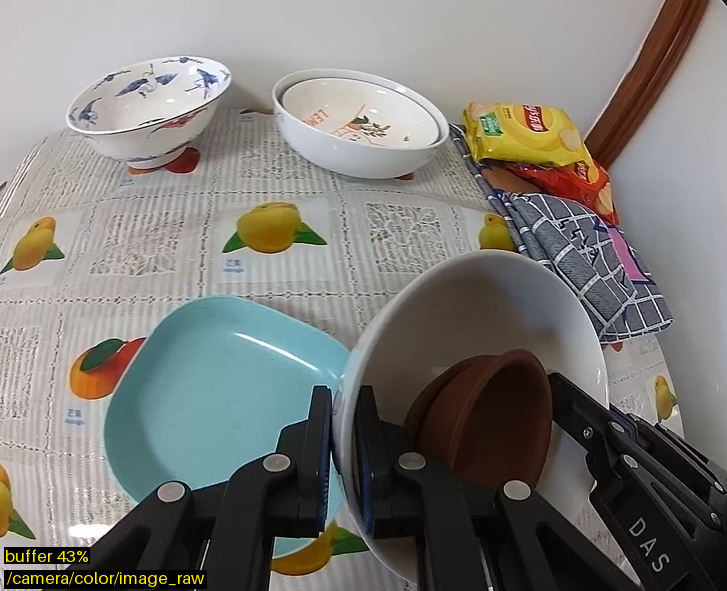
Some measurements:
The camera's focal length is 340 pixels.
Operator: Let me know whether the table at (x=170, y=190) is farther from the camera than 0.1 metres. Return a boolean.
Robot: true
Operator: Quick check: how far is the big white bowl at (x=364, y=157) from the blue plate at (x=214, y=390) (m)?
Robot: 0.231
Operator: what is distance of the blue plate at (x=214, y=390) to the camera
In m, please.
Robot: 0.195
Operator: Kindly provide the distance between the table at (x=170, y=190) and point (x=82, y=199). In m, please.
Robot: 0.104
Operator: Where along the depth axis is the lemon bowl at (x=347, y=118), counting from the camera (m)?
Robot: 0.396
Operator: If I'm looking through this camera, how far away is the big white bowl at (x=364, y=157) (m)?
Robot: 0.293
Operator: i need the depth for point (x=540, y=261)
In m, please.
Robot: 0.328
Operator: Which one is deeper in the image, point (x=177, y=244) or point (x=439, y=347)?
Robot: point (x=177, y=244)
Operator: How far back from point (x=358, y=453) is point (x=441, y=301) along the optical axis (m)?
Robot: 0.047
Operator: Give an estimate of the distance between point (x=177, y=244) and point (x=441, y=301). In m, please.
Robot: 0.226
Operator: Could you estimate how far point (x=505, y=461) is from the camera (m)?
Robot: 0.119
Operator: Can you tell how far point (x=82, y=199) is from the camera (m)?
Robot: 0.249
